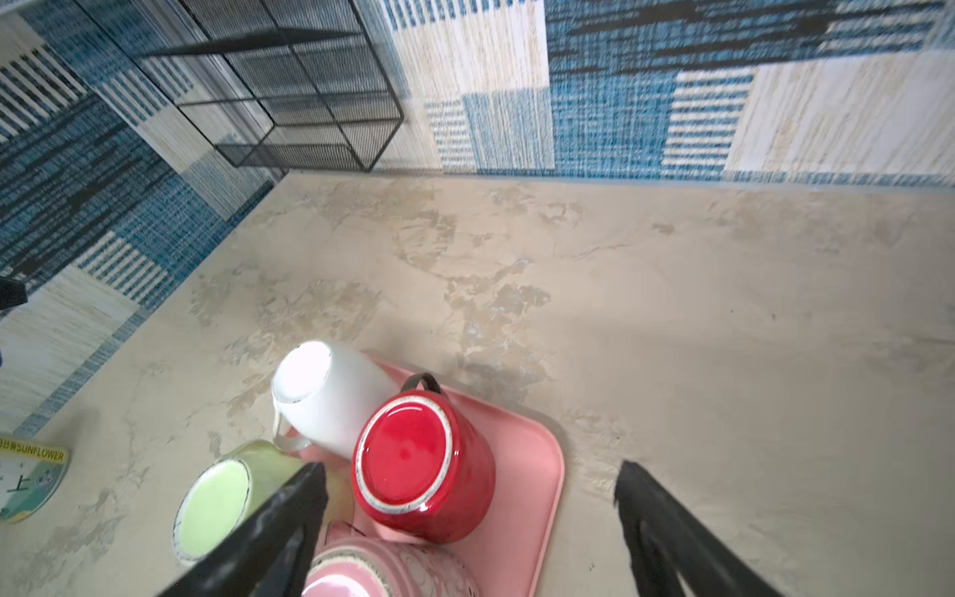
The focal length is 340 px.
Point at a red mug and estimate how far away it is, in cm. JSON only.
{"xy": [423, 471], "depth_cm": 21.4}
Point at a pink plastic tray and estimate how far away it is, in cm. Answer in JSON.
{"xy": [502, 552], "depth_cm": 24.9}
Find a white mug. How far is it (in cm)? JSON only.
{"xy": [330, 386], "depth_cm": 25.6}
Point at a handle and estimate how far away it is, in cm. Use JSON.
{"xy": [423, 378], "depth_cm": 29.6}
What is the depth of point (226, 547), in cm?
6.4
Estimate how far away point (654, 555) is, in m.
0.081
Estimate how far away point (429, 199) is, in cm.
53.0
